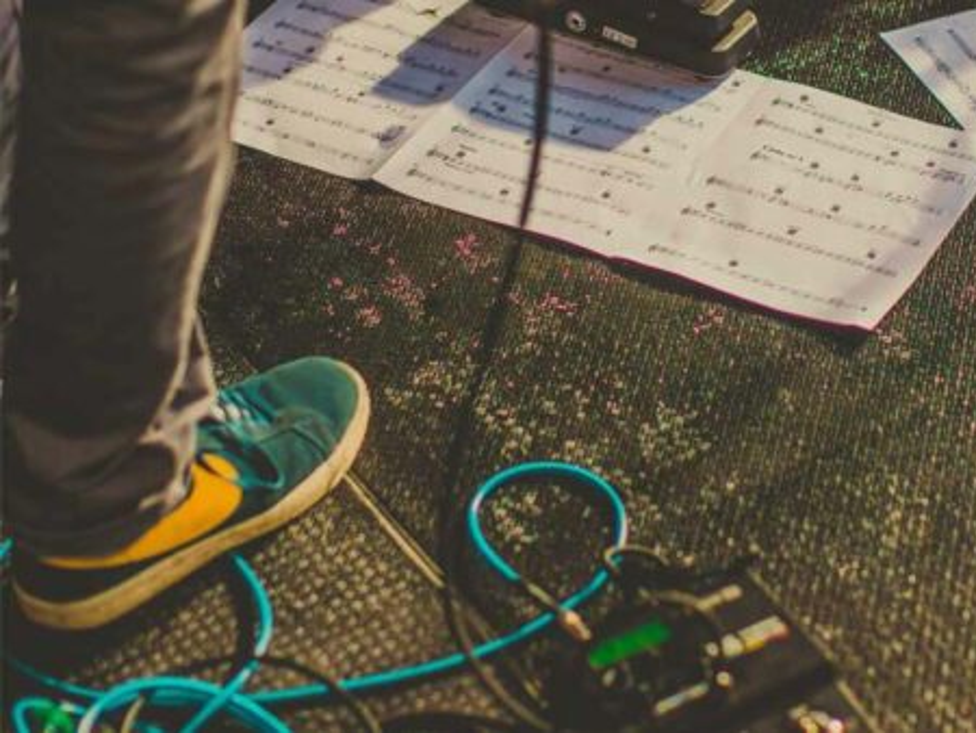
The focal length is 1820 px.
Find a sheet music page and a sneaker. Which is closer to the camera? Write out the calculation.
Sheet music page: at (584, 146), depth: about 132.0 cm
Sneaker: at (226, 493), depth: about 106.1 cm
Comparison: 106.1 < 132.0
Closer to the camera: sneaker
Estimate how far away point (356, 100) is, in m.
1.358
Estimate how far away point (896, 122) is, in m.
1.349
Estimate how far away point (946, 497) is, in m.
1.123
